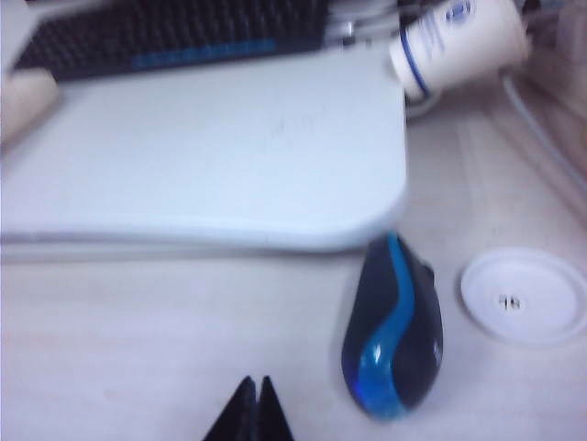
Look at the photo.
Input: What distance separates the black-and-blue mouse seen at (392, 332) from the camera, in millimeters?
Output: 186 millimeters
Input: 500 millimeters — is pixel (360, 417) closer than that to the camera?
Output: yes
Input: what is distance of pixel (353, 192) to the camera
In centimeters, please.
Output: 26.2 centimeters
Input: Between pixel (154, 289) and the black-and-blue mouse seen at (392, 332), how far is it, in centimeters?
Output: 19.4 centimeters
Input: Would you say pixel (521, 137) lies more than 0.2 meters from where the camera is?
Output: yes
